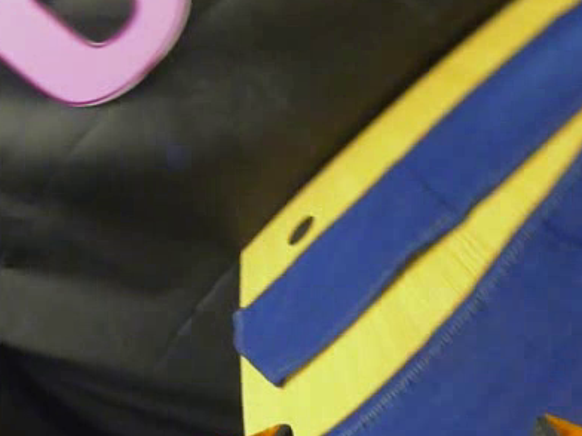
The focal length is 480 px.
Does the camera see the surface at (150,368) at a greater distance than the surface at (113,435)?

Yes.

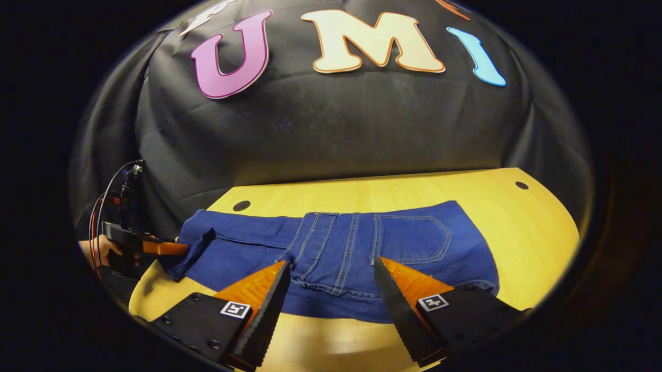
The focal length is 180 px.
Does the camera see the surface at (434,89) at a greater distance than the jeans at (337,267)?

Yes.

